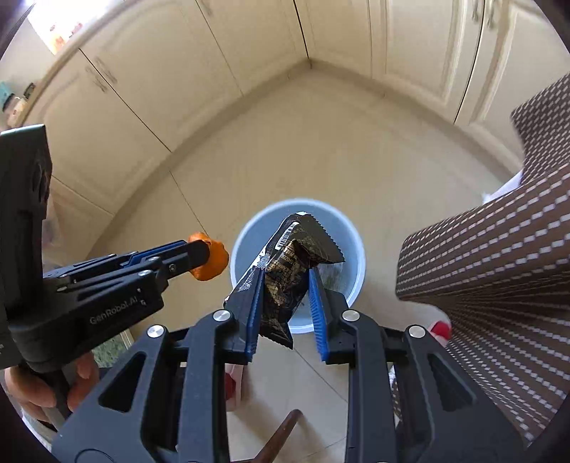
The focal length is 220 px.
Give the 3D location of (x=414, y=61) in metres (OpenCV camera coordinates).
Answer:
(0.460, -0.569, 0.535)

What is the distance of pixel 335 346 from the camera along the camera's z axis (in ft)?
0.219

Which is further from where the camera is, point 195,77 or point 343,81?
point 343,81

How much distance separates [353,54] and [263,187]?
0.718 metres

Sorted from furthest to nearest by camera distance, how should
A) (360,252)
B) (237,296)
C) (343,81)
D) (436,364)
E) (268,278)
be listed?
(343,81) > (360,252) > (268,278) > (237,296) > (436,364)

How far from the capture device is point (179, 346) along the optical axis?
0.208 feet

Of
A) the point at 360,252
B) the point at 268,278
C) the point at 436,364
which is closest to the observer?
the point at 436,364

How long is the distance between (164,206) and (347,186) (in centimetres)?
76.5

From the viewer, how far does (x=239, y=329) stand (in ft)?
0.247

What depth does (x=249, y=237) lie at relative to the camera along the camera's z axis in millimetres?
411

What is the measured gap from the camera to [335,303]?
0.296 ft

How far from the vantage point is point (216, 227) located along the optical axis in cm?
75.7

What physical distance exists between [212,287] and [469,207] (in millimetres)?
911

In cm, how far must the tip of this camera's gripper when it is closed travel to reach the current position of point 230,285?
58.5

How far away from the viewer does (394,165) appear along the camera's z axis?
2.241ft

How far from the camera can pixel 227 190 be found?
31.85 inches

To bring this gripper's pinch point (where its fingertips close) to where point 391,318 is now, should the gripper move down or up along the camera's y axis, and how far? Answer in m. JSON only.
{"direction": "down", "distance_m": 0.235}

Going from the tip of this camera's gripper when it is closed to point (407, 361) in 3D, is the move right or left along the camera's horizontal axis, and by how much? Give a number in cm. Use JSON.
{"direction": "right", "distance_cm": 4.2}

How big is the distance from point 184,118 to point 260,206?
20.37 inches

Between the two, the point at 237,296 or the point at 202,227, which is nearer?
the point at 237,296

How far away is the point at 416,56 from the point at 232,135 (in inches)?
33.08

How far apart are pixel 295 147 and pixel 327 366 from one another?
0.750 meters

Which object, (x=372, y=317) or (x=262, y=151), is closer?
(x=372, y=317)

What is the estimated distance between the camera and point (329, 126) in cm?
81.7

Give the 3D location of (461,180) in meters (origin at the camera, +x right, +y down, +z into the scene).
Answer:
(0.631, -0.143, 0.596)

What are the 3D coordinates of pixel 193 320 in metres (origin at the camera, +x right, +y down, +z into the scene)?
(-0.311, 0.338, 0.638)

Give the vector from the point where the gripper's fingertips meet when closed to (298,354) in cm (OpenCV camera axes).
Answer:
(3.3, 34.0, 40.5)
